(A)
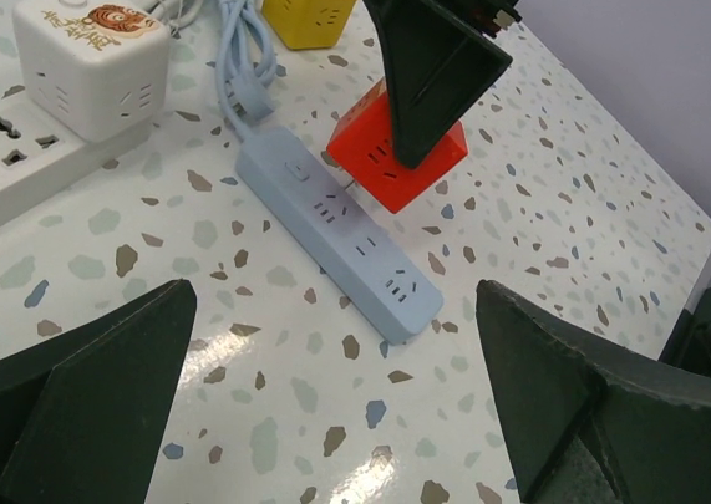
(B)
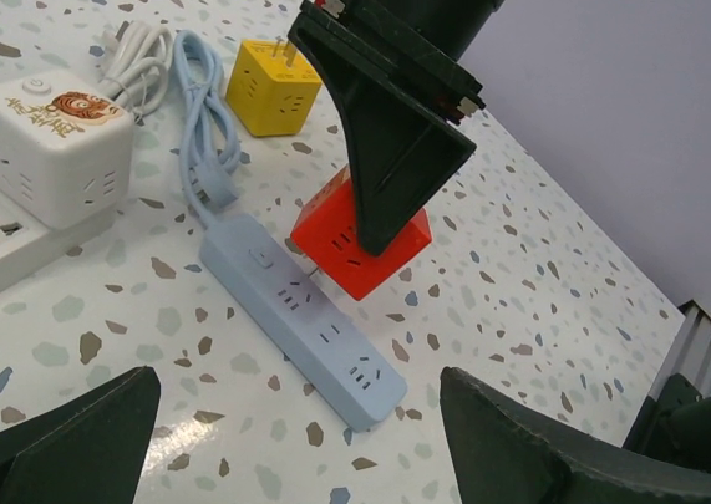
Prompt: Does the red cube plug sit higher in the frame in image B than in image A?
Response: no

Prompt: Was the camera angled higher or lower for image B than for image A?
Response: higher

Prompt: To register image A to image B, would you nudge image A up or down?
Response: down

